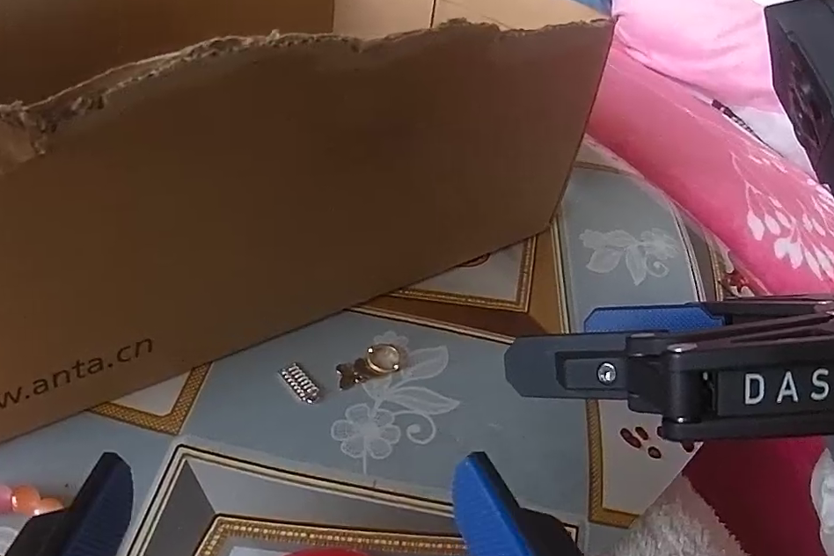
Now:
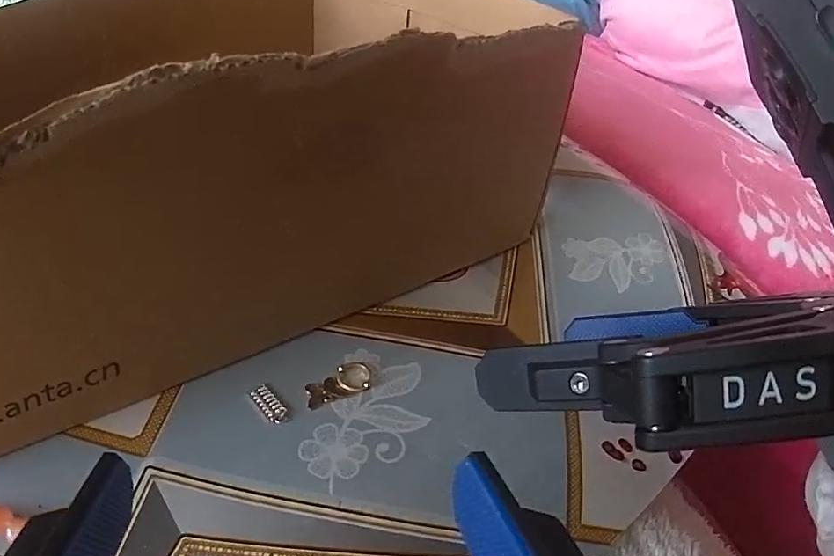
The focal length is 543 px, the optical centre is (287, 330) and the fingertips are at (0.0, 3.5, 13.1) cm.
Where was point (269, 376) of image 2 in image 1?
[299, 355]
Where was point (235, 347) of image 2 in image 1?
[265, 326]
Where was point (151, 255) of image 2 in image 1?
[195, 231]
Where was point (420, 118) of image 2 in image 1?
[461, 106]
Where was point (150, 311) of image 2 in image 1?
[189, 288]
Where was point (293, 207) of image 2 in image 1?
[336, 188]
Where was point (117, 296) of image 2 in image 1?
[158, 272]
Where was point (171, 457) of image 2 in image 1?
[203, 435]
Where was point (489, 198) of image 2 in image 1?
[516, 187]
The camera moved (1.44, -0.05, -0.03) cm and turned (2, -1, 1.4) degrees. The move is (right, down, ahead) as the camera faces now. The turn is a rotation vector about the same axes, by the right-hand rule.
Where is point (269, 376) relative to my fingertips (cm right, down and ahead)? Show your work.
In image 1: (299, 355)
Lens distortion: small
With the camera's turn undone = (299, 355) rotated by (-2, 1, -1.4) degrees = (309, 374)
Disparity in x = 309 - 269 = 40 px
Pixels from centre = 309 - 287 = 22 px
Depth = (focal length · move right - pixels from centre · move ahead) / disparity = (543 · 1.44 - 22 · (-0.03)) / 40 = (781.92 - (-0.66)) / 40 = 782.58 / 40 = 19.6 cm
Right of the camera = (x - centre x) · depth / focal length = (269 - 287) · 19.6 / 543 = -0.6 cm
Down from the camera = (y - centre y) · depth / focal length = (376 - 330) · 19.6 / 543 = 1.7 cm
From the fingertips = (right, down, depth) - fingertips = (-0.6, 1.7, 19.6) - (0.0, 3.5, 13.1) = (-0.6, -1.8, 6.5) cm
Would the fingertips close on that exact spot? no
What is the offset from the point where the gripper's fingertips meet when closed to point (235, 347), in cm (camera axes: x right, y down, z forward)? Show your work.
In image 1: (265, 326)
Lens distortion: small
With the camera's turn undone = (265, 326) rotated by (-2, 1, -1.4) degrees = (275, 345)
Disparity in x = 275 - 235 = 40 px
Pixels from centre = 275 - 287 = -12 px
Depth = (focal length · move right - pixels from centre · move ahead) / disparity = (543 · 1.44 - (-12) · (-0.03)) / 40 = (781.92 - 0.36) / 40 = 781.56 / 40 = 19.5 cm
Right of the camera = (x - centre x) · depth / focal length = (235 - 287) · 19.5 / 543 = -1.9 cm
Down from the camera = (y - centre y) · depth / focal length = (347 - 330) · 19.5 / 543 = 0.6 cm
From the fingertips = (right, down, depth) - fingertips = (-1.9, 0.6, 19.5) - (0.0, 3.5, 13.1) = (-1.9, -2.9, 6.4) cm
Would the fingertips close on that exact spot? no
